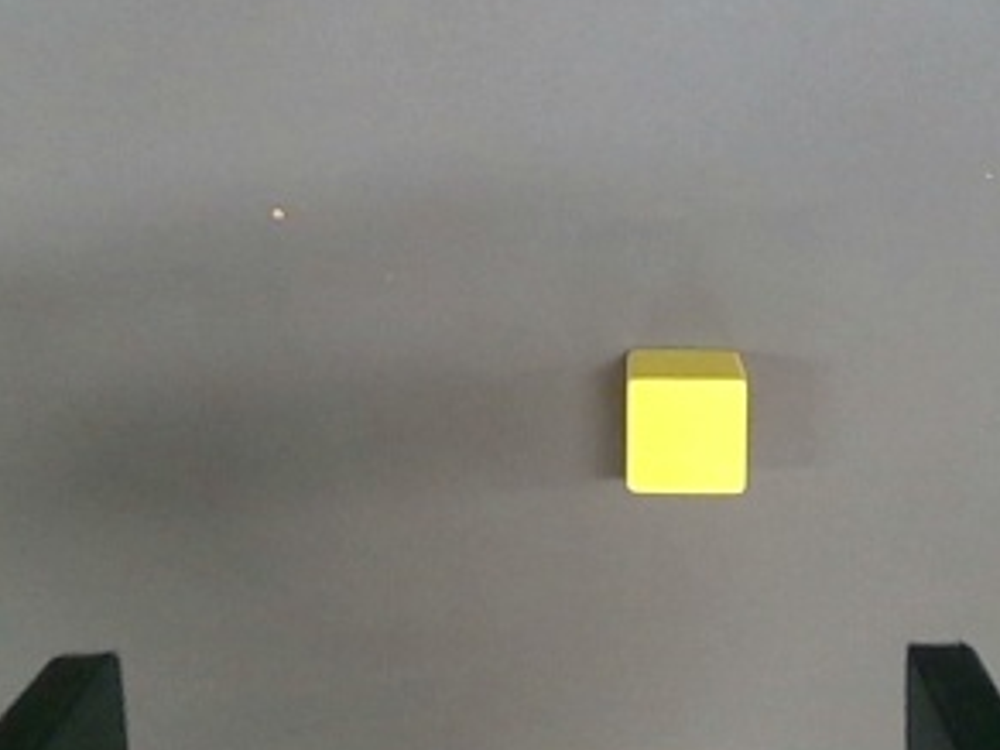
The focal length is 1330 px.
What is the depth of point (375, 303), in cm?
58.3
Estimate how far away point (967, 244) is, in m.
0.575
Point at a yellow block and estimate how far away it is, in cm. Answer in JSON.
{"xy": [683, 392], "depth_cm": 53.6}
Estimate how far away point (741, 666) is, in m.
0.603
